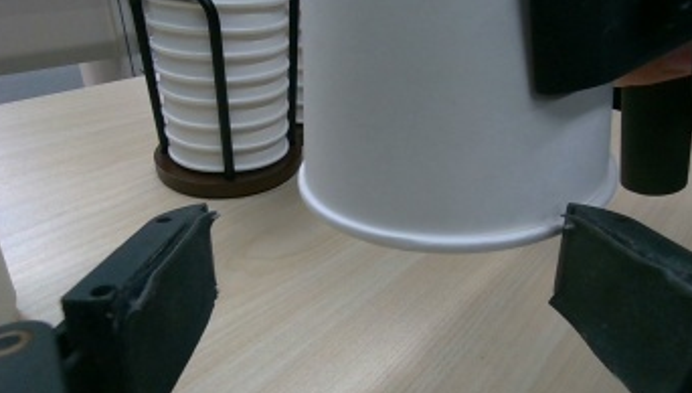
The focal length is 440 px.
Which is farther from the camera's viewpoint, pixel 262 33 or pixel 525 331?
pixel 262 33

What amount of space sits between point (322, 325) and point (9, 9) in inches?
67.69

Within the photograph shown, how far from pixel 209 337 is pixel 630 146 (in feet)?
0.637

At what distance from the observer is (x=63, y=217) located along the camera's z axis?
0.873ft

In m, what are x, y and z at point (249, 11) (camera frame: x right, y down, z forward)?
(-0.054, -0.104, 0.247)

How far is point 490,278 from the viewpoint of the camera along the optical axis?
0.239m

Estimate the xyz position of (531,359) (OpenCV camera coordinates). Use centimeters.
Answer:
(8.3, 7.3, 19.6)

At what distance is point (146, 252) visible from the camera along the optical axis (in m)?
0.075

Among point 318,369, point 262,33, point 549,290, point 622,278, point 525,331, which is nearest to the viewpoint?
point 622,278

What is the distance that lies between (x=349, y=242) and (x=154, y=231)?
0.595ft

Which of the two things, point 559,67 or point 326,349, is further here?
point 326,349

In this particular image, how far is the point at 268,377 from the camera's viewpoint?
182mm

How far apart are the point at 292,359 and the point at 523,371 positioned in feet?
0.330

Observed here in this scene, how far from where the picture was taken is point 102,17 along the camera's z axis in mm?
1575

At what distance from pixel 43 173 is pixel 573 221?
34.1 centimetres

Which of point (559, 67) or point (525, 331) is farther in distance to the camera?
point (525, 331)

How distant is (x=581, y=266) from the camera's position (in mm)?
88

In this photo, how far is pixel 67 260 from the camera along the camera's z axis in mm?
234

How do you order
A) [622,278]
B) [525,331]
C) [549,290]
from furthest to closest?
[549,290] > [525,331] > [622,278]

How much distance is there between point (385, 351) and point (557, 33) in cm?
15.2

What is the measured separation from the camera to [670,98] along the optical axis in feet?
0.502

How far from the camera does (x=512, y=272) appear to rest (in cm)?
24.5

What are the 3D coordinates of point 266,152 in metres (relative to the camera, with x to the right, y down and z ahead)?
(-0.054, -0.029, 0.297)
